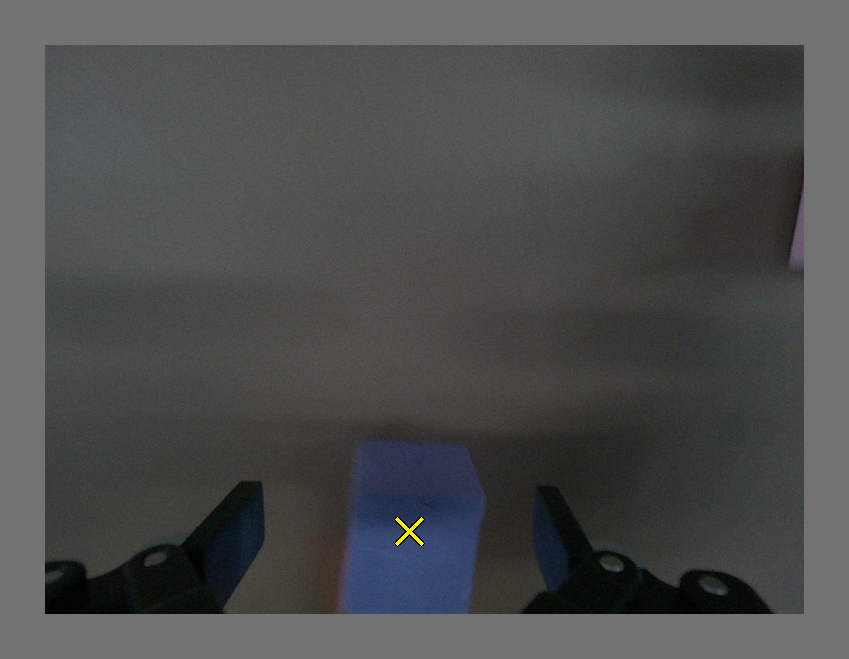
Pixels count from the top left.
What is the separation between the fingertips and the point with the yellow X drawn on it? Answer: roughly 33 mm
